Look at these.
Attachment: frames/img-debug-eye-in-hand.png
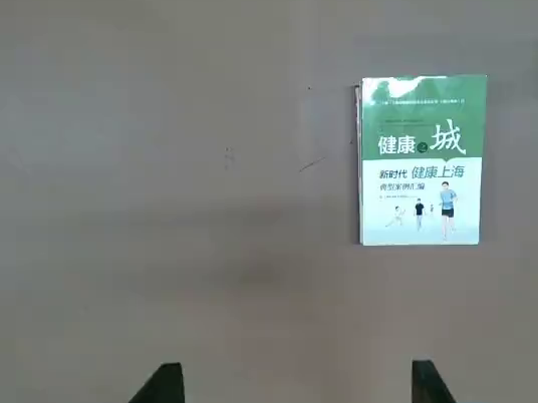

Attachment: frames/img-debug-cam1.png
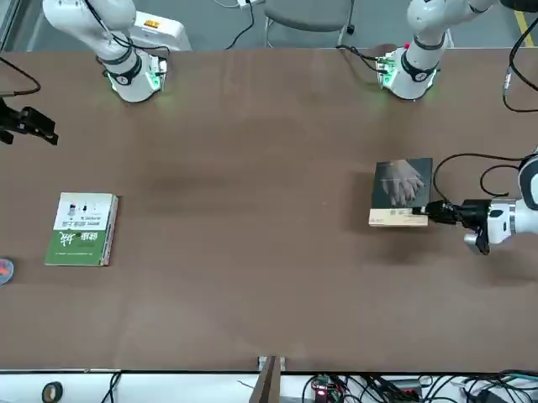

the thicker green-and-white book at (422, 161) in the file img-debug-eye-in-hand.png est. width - 17.9 cm
